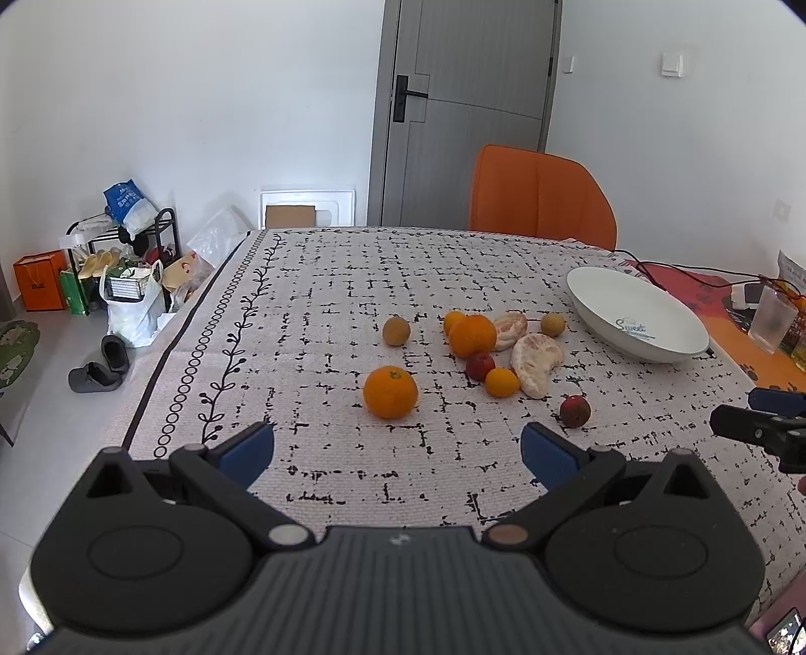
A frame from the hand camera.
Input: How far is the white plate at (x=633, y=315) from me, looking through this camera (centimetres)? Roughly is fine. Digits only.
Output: 43
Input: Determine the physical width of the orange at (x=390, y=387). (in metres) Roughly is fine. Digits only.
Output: 0.04
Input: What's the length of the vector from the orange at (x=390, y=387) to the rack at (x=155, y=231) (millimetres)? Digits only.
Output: 1729
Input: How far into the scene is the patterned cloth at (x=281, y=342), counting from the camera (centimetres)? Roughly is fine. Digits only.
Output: 33
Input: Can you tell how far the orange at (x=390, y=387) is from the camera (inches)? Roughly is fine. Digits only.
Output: 10
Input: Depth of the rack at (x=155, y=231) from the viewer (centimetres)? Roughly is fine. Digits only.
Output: 144
